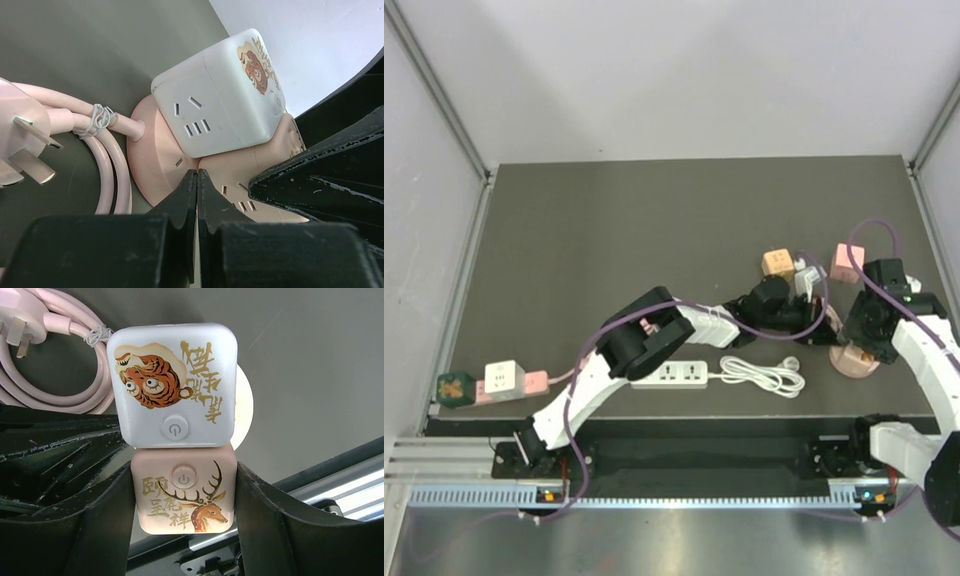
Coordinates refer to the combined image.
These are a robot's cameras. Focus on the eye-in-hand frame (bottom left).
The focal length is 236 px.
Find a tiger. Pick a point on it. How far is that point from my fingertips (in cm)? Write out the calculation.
Where the fingertips would meet: at (186, 465), depth ≈ 14.9 cm
Tiger: at (171, 387), depth ≈ 10.7 cm
Forward = object depth - fingertip depth = 10.7 - 14.9 = -4.2 cm
Right of the fingertips ≈ -0.6 cm
Down from the fingertips ≈ -4.1 cm
Distance = sqrt(forward^2 + right^2 + down^2) = sqrt((-4.2)^2 + (-0.6)^2 + (-4.1)^2) = 5.9 cm
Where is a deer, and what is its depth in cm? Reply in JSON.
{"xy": [207, 516], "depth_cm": 13.2}
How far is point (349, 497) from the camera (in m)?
0.256
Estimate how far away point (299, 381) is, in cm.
19.7
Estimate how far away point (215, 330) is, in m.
0.097
